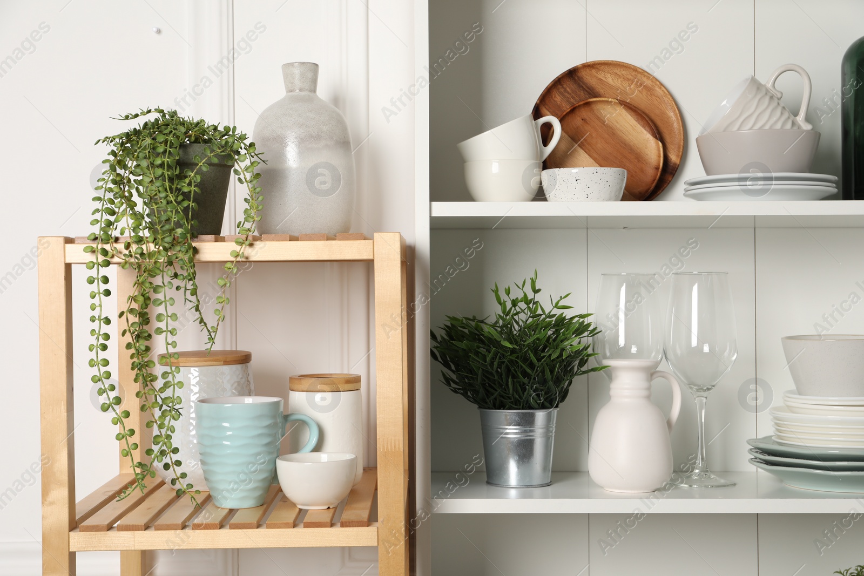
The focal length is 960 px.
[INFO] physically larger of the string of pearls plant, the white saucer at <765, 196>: The string of pearls plant
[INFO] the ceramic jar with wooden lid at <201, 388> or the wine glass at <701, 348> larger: The wine glass
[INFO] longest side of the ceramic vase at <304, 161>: 17.9 cm
